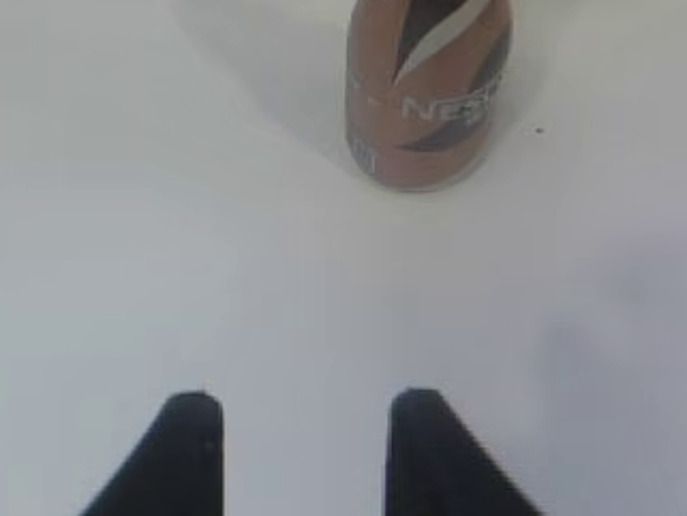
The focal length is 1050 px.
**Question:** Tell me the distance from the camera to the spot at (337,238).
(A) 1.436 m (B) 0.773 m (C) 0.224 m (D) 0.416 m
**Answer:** D

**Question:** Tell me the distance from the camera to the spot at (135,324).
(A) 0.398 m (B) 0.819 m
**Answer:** A

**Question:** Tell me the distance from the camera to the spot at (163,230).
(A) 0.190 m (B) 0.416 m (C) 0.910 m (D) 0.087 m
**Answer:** B

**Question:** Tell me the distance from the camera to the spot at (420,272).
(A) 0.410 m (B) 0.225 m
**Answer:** A

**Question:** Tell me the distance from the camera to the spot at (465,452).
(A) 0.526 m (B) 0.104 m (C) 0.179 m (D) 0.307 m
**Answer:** B

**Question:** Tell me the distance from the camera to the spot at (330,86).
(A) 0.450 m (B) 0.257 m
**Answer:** A

